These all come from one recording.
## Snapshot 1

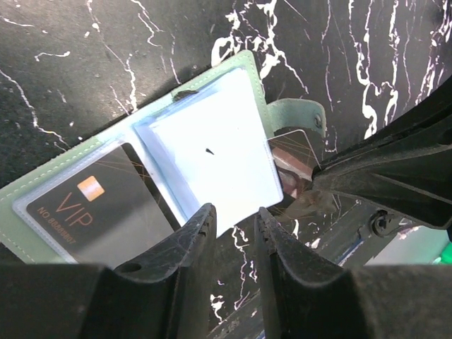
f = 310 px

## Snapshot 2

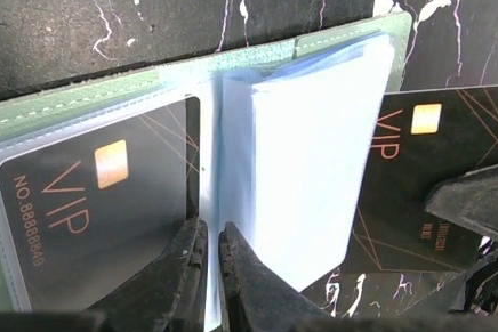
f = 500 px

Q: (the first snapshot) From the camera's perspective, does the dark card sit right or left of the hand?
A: left
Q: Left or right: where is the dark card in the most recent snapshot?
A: right
